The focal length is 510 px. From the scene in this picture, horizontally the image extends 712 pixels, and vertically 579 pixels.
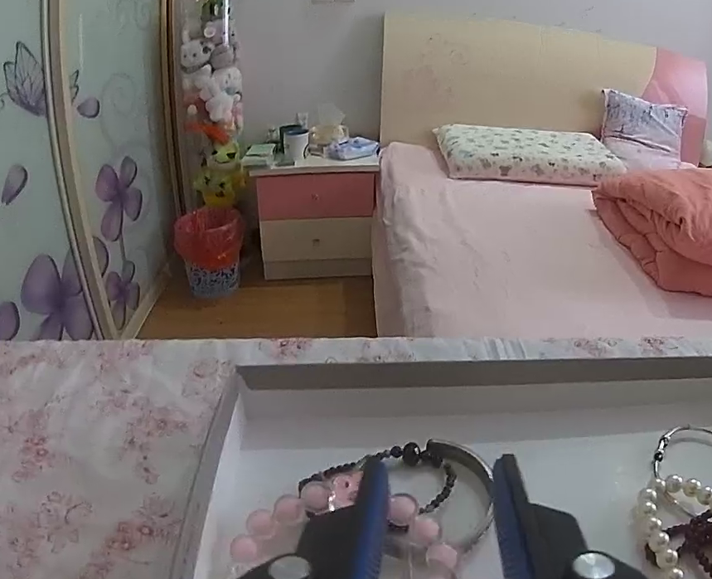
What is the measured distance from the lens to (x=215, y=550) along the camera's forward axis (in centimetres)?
18.4

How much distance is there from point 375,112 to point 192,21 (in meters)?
0.85

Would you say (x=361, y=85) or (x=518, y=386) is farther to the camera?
(x=361, y=85)

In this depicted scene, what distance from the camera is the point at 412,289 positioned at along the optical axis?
3.493ft

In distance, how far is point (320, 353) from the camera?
319 millimetres

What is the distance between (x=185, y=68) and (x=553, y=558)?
2.04m

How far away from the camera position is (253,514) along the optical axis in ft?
0.65

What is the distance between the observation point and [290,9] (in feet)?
6.05

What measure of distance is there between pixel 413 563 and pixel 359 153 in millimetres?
1807

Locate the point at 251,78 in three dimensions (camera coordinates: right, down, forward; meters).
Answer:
(-0.457, -0.878, 1.973)

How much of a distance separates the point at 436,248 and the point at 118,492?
1.04 meters

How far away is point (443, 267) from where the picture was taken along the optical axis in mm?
1111

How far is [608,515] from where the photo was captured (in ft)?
0.63

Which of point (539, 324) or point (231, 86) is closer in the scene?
point (539, 324)

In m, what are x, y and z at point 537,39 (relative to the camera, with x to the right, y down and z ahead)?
(0.695, -1.052, 1.824)

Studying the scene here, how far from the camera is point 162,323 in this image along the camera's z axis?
1.77 metres

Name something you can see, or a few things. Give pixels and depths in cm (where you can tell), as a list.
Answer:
- bed (525,254): 117.1 cm
- pink bead bracelet (268,523)
- silver bangle (474,469)
- shallow white tray (227,436): 22.5 cm

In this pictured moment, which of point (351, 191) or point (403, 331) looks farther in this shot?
point (351, 191)
